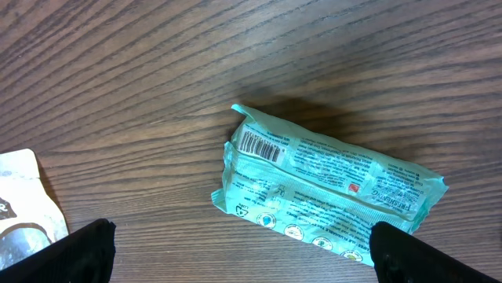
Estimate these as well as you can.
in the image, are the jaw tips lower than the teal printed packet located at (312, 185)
Yes.
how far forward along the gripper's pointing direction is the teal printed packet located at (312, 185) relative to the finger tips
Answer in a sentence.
The forward distance from the fingertips along the approach axis to the teal printed packet located at (312, 185) is 49 millimeters.
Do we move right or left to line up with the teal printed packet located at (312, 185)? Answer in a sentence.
Relative to my fingers, the teal printed packet located at (312, 185) is on my right.
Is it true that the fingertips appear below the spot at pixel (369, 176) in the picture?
Yes.
